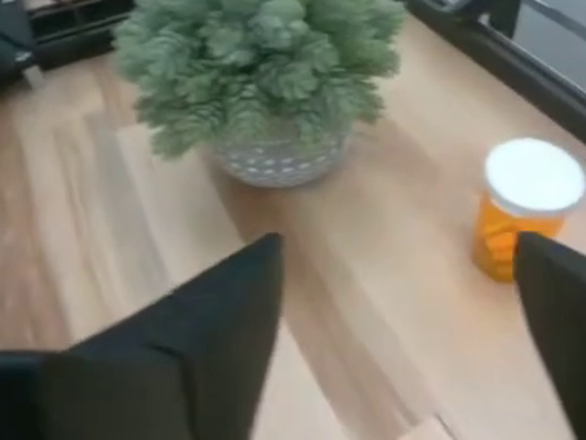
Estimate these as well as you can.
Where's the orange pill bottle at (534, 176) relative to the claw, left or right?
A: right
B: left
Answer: A
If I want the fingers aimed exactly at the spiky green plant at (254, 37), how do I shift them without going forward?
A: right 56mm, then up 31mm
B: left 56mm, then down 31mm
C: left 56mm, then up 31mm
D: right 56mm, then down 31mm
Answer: C
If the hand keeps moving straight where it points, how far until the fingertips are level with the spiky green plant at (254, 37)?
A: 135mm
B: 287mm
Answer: A
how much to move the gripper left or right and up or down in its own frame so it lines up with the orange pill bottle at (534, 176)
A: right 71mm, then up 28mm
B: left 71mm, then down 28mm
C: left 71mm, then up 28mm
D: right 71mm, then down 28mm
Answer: D
